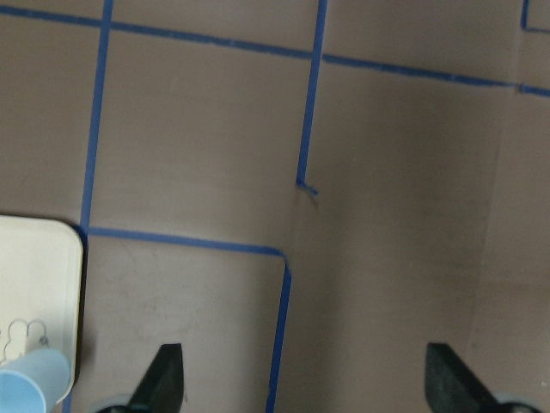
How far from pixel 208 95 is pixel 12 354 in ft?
1.289

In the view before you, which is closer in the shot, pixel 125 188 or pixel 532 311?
pixel 125 188

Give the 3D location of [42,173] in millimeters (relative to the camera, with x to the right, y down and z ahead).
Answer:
(-271, -37, 455)

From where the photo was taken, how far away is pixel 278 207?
47.3 cm

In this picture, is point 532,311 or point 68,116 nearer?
point 68,116

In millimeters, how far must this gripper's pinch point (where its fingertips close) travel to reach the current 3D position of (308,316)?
343

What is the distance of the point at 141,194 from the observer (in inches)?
18.25

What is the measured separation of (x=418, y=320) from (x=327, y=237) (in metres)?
0.158

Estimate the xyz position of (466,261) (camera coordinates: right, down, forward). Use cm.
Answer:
(23.3, 6.9, 49.4)

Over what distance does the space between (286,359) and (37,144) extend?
0.390 metres

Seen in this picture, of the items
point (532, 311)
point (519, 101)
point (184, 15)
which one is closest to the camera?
point (184, 15)

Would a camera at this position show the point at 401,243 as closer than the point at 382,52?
No

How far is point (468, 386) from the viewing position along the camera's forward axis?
11.5cm

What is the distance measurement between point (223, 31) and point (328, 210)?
0.236 metres

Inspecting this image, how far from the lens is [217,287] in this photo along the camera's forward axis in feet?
1.585

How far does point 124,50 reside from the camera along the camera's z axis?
0.442 metres

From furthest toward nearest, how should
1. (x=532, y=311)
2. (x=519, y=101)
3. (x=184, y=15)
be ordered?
(x=532, y=311)
(x=519, y=101)
(x=184, y=15)

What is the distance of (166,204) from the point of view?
466 mm

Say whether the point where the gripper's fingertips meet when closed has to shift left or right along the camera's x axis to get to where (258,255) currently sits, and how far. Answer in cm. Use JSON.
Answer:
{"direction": "left", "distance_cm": 3.7}

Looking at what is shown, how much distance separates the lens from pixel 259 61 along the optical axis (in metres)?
0.450

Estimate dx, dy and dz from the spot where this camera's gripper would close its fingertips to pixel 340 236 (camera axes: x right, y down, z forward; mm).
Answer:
(63, -22, 321)

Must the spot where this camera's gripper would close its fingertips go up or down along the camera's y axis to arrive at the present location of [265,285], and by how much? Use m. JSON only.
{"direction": "down", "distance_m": 0.038}

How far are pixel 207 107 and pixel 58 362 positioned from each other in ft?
1.103

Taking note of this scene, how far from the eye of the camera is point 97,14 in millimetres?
436

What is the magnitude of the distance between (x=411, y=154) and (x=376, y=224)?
0.093 metres

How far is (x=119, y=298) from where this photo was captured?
0.479 metres

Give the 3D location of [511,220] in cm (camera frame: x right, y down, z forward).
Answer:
(28.8, 1.8, 49.0)
